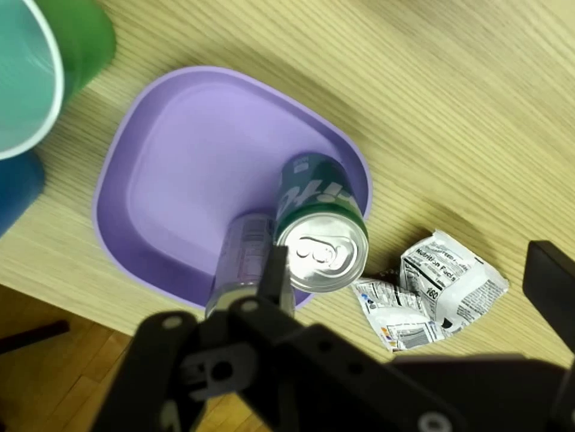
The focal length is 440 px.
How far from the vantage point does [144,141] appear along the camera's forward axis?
1.083 ft

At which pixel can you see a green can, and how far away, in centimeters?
(321,240), 24.7 centimeters

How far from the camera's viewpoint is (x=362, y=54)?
0.998 feet

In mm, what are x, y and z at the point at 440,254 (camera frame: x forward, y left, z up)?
(350, -126, -32)

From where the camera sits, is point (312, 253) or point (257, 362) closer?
point (257, 362)

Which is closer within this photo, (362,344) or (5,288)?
(362,344)

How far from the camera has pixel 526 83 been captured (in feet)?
1.021

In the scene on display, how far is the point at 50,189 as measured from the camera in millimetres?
352

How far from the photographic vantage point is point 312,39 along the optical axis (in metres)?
0.300

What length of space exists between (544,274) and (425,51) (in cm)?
21.4

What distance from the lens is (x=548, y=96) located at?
0.315 m

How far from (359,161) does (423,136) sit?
0.061 metres

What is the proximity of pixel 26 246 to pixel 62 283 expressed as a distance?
42 millimetres

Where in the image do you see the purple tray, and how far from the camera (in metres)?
(202, 138), 0.330 metres

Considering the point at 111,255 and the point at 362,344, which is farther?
the point at 362,344

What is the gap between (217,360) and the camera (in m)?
0.104

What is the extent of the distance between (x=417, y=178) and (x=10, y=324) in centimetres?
137.1

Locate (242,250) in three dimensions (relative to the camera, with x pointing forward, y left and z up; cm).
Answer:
(29.8, 3.0, -2.3)

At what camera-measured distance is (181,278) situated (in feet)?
1.208
